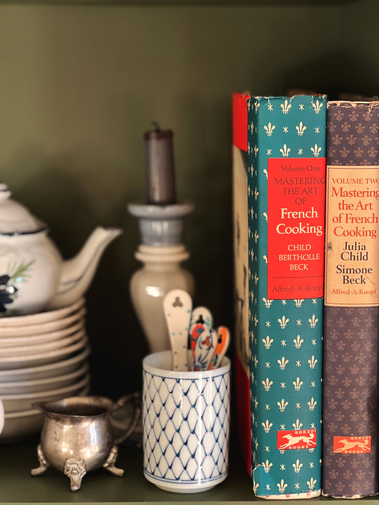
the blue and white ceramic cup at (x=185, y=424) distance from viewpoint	0.583 metres
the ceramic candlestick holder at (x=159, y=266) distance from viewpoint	0.681 metres
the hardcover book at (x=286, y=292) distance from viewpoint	0.560 metres
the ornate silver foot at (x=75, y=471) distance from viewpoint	0.587 metres
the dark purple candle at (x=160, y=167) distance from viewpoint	0.676 metres
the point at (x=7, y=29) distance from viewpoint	0.717 metres
